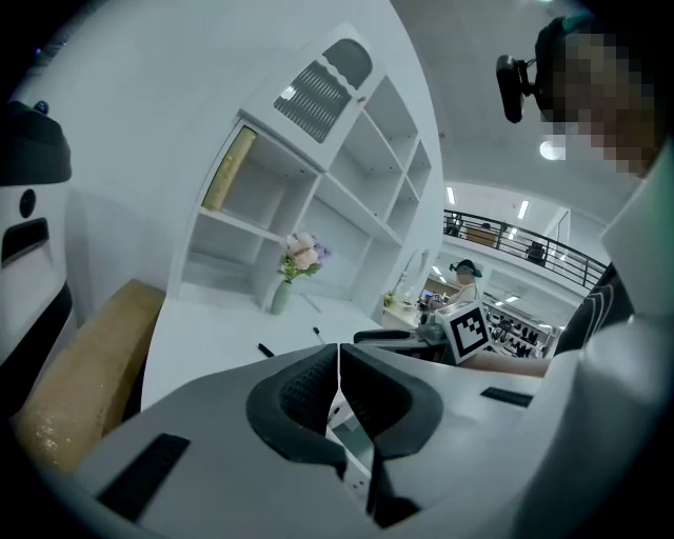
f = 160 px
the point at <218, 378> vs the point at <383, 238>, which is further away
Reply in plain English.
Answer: Between the point at <218, 378> and the point at <383, 238>, the more distant from the lens is the point at <383, 238>.
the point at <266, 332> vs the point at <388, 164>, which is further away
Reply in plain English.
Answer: Between the point at <266, 332> and the point at <388, 164>, the more distant from the lens is the point at <388, 164>.
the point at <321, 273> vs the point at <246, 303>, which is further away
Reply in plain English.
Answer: Between the point at <321, 273> and the point at <246, 303>, the more distant from the lens is the point at <321, 273>.
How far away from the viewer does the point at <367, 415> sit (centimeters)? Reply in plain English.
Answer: The z-distance from the camera to the point at <367, 415> is 7.5 centimeters.
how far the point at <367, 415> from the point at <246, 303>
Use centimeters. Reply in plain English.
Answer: The distance separating the point at <367, 415> and the point at <246, 303> is roughly 54.5 centimeters.
